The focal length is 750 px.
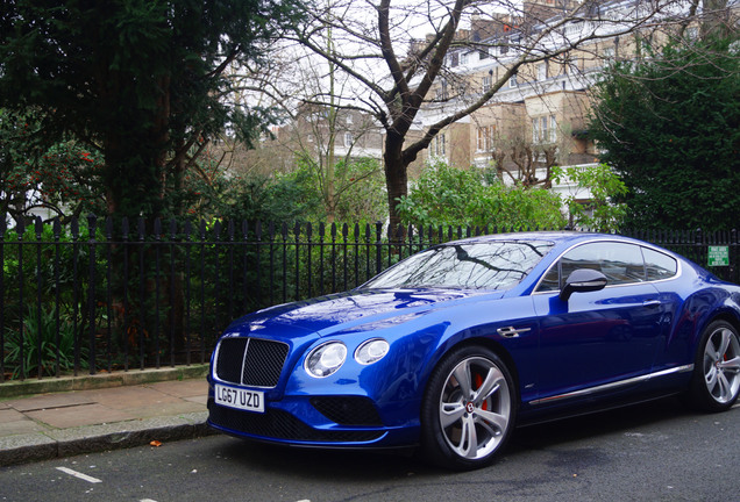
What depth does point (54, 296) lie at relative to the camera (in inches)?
375

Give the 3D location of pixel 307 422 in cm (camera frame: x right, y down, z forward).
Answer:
(-37, 101, 444)

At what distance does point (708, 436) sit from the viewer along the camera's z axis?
565cm

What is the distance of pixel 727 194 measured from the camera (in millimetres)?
15484

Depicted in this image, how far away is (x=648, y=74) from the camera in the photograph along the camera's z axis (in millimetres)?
16109

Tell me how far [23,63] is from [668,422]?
650 cm

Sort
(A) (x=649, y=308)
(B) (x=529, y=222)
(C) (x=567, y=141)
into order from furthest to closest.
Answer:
(C) (x=567, y=141)
(B) (x=529, y=222)
(A) (x=649, y=308)

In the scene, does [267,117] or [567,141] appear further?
[567,141]

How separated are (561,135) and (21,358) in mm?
39505

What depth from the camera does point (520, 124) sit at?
138ft

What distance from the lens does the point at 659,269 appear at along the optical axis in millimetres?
6398

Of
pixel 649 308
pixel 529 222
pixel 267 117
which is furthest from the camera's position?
pixel 529 222

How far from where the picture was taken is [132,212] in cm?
809

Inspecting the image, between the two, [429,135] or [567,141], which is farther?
[567,141]

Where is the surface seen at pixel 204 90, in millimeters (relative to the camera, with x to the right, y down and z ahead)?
(-1930, -1876, 8734)

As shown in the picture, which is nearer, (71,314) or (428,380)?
(428,380)

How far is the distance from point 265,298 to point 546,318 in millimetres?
4353

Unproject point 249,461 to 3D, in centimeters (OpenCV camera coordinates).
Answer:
(-81, 143, 508)

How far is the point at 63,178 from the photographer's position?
1257 centimetres

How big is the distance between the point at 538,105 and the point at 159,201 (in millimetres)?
40388

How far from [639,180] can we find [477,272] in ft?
40.5

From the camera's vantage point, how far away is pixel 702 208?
51.8 ft

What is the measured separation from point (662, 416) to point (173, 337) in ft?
16.1
